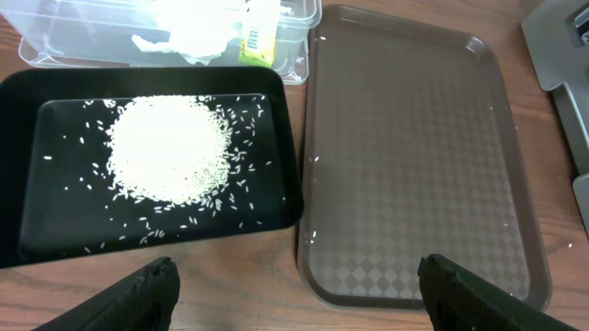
### Determine the left-right offset of the black tray at pixel 58,224 from the fingertips.
1) left 0.223 meters
2) right 0.223 meters
1) left 0.223 meters

### Along the approach direction, how far is the black tray at pixel 58,224 past the fingertips?
1) 0.081 meters
2) 0.154 meters
2) 0.154 meters

